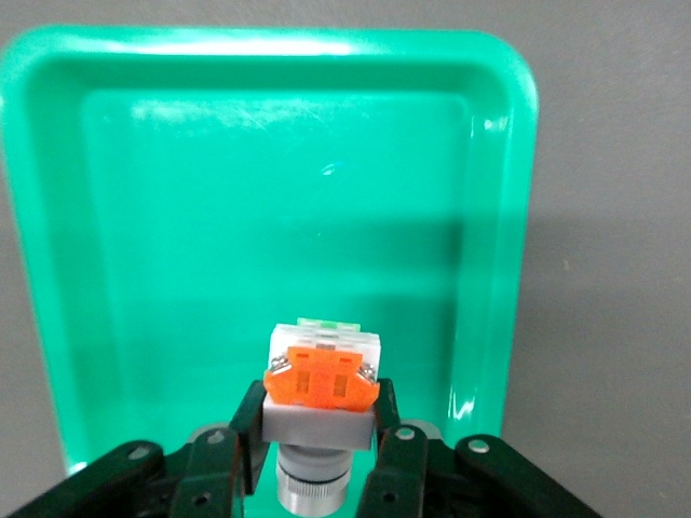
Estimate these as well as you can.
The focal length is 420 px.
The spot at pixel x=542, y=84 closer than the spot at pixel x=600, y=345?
yep

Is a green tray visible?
yep

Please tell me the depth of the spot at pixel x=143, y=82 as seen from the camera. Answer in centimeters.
approximately 22.0 cm

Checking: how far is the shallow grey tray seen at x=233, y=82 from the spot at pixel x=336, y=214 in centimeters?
No shallow grey tray in view, so I can't say.

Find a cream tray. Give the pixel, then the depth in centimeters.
I don't see the cream tray anywhere in the frame.

